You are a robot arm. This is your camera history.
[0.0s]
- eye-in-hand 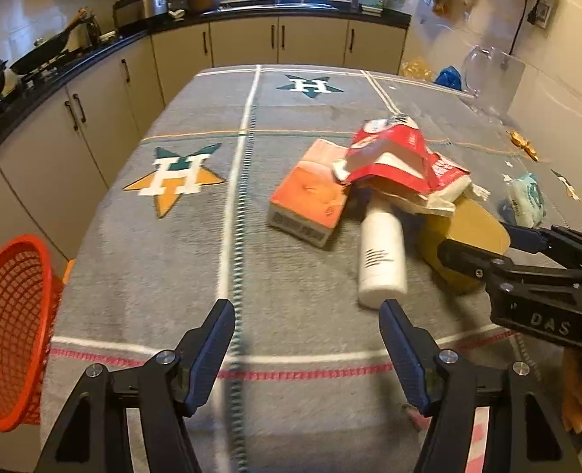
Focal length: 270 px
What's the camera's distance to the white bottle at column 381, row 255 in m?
0.153
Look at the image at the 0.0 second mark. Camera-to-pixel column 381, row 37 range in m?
1.088
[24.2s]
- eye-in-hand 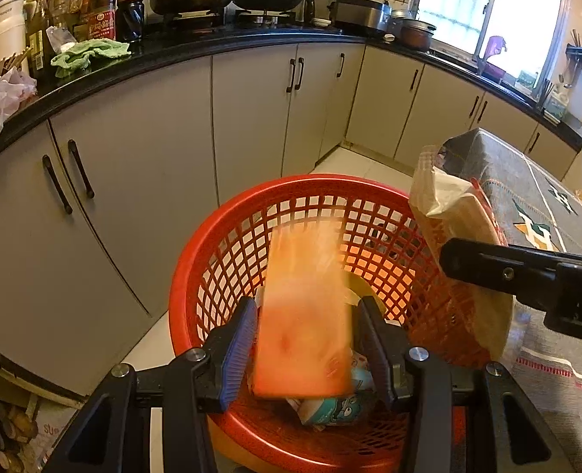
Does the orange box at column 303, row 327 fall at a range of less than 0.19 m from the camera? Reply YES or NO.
YES.
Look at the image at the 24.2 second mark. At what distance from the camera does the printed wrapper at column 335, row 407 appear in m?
0.158
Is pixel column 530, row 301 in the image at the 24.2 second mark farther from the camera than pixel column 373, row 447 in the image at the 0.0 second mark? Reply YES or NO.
NO.
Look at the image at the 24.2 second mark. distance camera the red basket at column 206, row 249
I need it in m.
0.158
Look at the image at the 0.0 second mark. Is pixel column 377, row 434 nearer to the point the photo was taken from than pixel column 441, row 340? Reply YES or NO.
YES.
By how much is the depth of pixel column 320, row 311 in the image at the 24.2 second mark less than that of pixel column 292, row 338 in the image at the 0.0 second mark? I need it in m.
0.044
